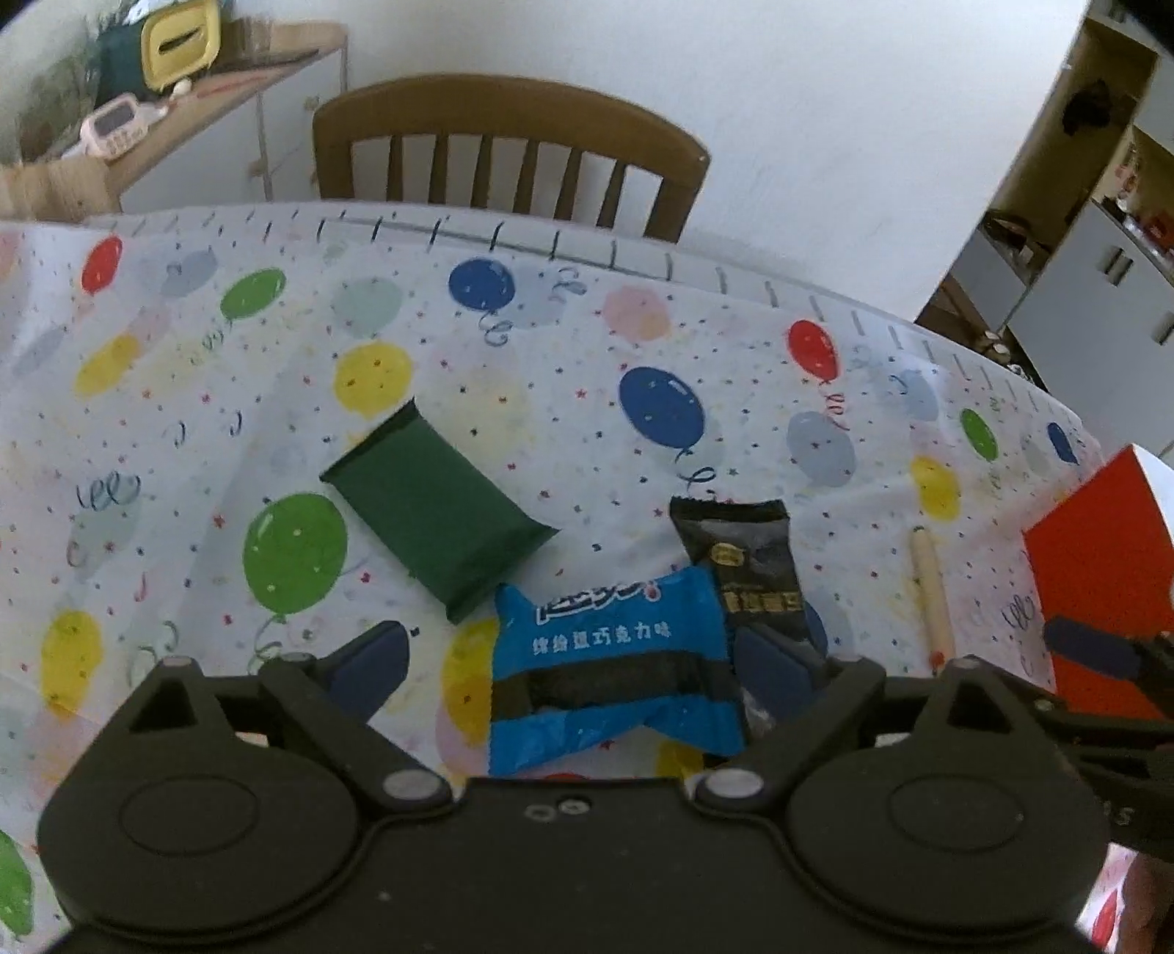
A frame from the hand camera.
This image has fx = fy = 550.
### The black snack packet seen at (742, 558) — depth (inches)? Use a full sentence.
In camera coordinates, the black snack packet seen at (742, 558) has a depth of 7.8 inches.

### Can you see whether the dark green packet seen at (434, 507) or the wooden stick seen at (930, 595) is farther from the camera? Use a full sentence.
Between the dark green packet seen at (434, 507) and the wooden stick seen at (930, 595), the one lying at greater depth is the wooden stick.

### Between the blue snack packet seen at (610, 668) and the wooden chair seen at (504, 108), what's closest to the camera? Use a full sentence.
Looking at the blue snack packet seen at (610, 668) and the wooden chair seen at (504, 108), what sits nearer the lens is the blue snack packet.

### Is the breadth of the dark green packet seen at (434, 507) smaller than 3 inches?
yes

